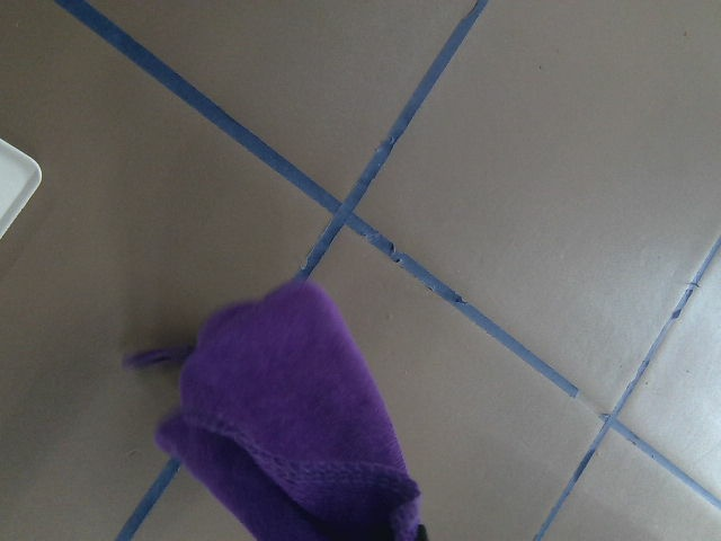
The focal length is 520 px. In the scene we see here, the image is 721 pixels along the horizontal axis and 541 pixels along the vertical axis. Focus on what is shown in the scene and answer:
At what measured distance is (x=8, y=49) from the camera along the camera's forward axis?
0.259 metres

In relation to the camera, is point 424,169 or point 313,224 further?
point 424,169

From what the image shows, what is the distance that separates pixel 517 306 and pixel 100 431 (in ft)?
1.100

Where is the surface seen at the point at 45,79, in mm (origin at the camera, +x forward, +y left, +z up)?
(269, 162, 100)

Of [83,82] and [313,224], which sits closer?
[83,82]

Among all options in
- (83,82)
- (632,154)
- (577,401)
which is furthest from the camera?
(577,401)

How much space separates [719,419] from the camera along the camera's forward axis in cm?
67.5

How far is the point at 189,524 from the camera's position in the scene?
36.5cm

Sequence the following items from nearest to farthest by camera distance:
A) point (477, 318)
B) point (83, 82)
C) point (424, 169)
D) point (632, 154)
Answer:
point (83, 82), point (424, 169), point (477, 318), point (632, 154)

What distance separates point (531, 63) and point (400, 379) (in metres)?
0.267

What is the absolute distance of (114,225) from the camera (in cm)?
30.0

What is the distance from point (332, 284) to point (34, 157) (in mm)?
193

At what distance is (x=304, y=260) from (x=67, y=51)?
17.9 cm

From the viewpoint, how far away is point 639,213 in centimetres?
50.5

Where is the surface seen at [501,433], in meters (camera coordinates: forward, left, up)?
(0.489, -0.131, -0.149)

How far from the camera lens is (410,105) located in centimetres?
36.7

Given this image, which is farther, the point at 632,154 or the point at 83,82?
the point at 632,154

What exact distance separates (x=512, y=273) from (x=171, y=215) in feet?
0.915

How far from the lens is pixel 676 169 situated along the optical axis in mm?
516

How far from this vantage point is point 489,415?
0.476 meters

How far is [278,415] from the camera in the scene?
315mm

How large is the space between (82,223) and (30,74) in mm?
79

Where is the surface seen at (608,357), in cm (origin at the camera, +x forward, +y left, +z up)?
(53.6, -25.4, -8.6)
